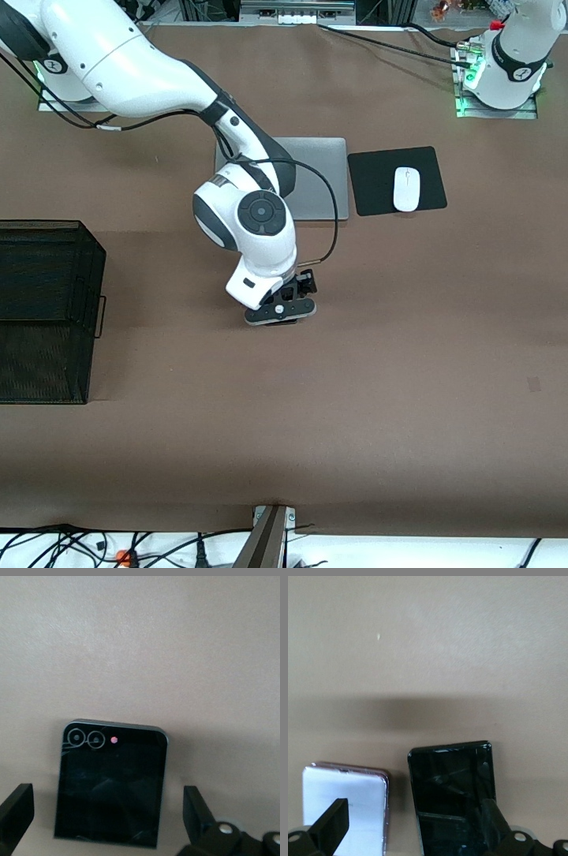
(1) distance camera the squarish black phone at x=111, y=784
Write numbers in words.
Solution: eighteen centimetres
